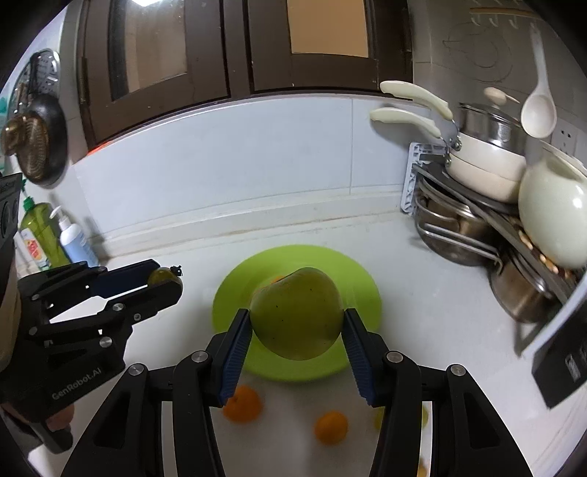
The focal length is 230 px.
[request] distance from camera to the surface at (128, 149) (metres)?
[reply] Its depth is about 0.305 metres.
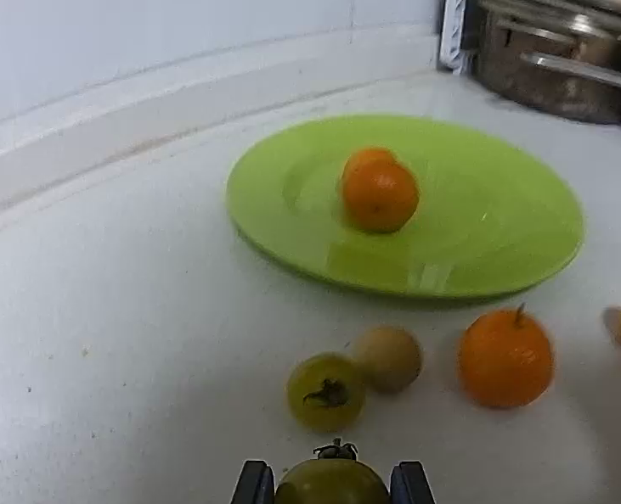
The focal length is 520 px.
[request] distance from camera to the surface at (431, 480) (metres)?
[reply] Its depth is about 0.175 metres.
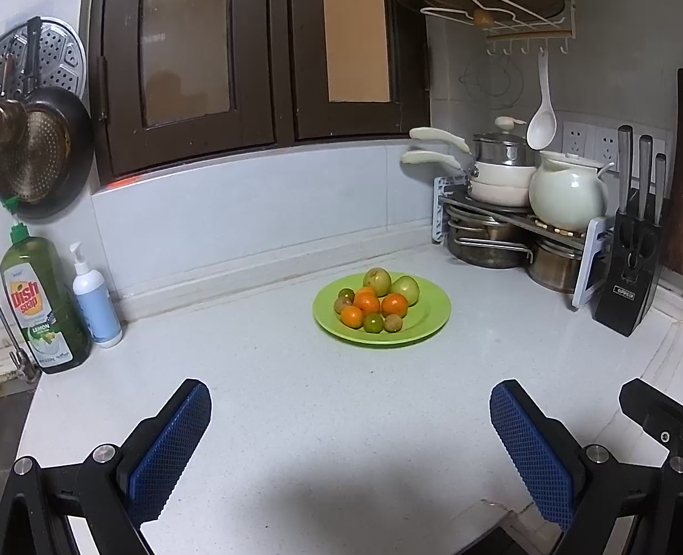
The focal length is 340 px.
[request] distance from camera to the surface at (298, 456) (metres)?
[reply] Its depth is about 0.311 metres.
